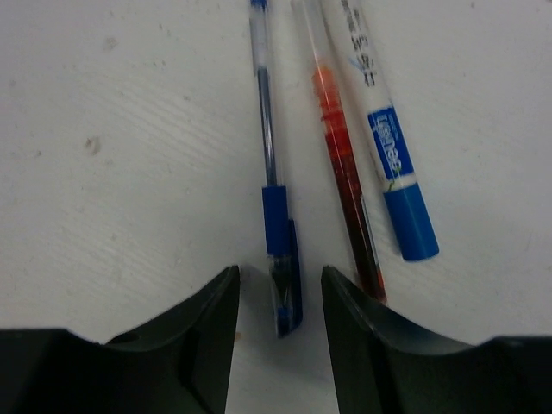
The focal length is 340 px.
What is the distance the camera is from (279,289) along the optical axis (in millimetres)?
147

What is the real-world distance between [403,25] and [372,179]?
2.64 inches

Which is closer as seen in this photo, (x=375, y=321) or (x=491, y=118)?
(x=375, y=321)

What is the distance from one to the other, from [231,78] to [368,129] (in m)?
0.06

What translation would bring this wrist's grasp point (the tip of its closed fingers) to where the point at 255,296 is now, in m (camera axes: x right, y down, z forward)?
(-0.011, 0.020, 0.005)

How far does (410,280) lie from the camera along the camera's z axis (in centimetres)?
15.1

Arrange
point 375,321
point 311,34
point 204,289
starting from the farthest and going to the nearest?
point 311,34
point 204,289
point 375,321

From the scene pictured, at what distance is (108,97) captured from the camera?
0.498ft

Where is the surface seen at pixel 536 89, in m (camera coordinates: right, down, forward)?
(0.108, -0.053, 0.143)

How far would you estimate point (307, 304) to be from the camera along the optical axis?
15.4 cm

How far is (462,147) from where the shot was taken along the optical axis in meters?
0.15

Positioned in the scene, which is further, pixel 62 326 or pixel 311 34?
pixel 62 326

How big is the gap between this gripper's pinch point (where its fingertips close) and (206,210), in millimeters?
38

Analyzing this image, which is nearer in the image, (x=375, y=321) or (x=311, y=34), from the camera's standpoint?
(x=375, y=321)

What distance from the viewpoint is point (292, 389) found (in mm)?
157

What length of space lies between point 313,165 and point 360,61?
0.148 ft

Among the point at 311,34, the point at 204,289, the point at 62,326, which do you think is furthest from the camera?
the point at 62,326

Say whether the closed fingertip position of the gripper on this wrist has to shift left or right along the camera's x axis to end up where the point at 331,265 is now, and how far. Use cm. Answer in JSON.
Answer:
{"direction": "right", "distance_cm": 2.3}

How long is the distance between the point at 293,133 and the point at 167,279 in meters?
0.09

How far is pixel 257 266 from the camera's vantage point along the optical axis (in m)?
0.15

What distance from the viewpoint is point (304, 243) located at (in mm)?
152

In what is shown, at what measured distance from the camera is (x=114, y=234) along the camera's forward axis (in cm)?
15.6

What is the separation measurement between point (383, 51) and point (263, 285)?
0.378 ft

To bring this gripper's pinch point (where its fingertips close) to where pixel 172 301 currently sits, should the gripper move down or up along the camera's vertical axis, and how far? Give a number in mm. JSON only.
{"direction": "down", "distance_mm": 23}

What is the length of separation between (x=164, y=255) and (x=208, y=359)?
0.08 metres

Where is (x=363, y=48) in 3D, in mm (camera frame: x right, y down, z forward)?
(31, -64, 131)

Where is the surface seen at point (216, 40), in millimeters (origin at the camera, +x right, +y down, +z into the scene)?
(-29, -75, 148)
